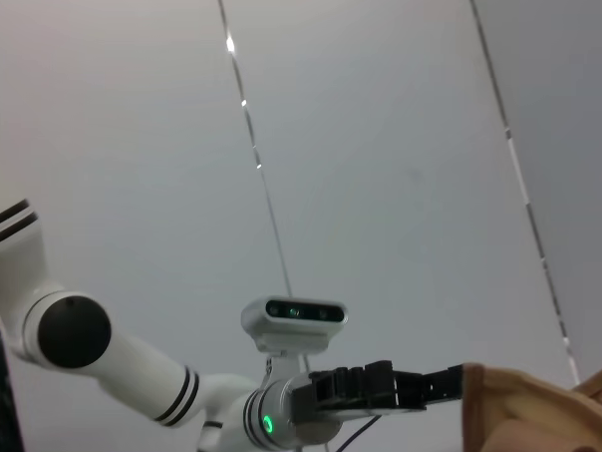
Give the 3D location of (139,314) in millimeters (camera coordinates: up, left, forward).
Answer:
(-133, 243, 907)

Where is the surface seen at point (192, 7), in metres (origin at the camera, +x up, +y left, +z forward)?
(0.353, 0.175, 0.986)

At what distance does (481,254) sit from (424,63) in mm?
339

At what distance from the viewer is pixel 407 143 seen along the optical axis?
1015mm

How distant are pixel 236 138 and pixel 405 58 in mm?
320

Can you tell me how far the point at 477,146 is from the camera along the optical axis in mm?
1032

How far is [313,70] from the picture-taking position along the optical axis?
3.297 ft

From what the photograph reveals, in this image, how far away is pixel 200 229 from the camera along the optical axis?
0.944m

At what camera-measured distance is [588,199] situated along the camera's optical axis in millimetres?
877

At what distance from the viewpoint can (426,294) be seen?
3.234ft

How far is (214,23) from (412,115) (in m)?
0.358

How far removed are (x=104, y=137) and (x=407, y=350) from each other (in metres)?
0.582

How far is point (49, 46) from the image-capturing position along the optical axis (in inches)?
37.06

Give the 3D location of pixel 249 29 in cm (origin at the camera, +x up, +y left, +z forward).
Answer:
(32.2, 8.4, 99.6)

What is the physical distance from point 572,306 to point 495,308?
114mm

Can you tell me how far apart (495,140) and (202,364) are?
0.611 meters

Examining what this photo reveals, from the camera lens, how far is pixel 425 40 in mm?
1041

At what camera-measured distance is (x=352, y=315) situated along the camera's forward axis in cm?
96.3
